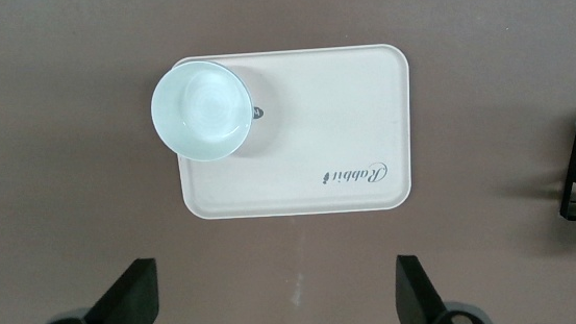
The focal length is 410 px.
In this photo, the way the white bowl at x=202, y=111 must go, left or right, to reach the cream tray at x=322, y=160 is right.
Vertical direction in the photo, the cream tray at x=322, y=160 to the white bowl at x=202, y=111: up.
